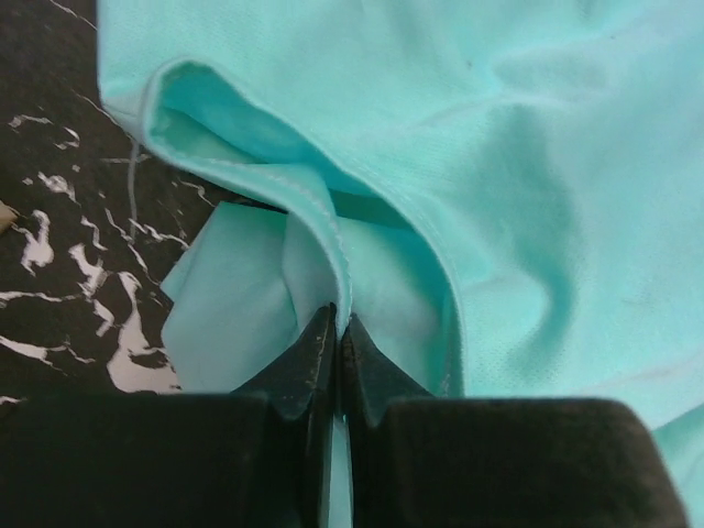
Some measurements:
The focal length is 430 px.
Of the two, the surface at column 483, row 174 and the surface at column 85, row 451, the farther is the surface at column 483, row 174.
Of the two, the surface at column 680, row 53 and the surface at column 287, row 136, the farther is the surface at column 680, row 53.
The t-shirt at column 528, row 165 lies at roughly 6.6 inches from the camera.
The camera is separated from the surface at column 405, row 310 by 6.3 inches.
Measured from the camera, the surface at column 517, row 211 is 6.6 inches away.
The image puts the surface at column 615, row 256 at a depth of 6.6 inches.
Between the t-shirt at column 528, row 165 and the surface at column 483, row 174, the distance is 0.7 inches.
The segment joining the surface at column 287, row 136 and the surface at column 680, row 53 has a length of 6.6 inches.
